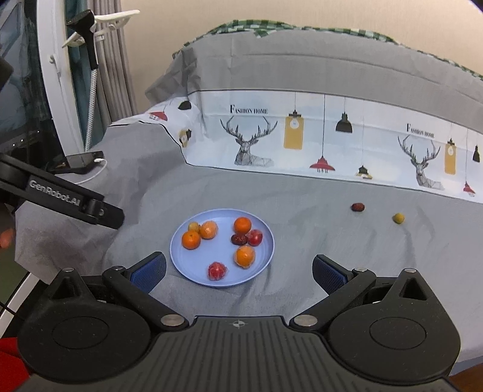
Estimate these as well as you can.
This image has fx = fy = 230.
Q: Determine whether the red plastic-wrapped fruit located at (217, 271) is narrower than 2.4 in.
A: Yes.
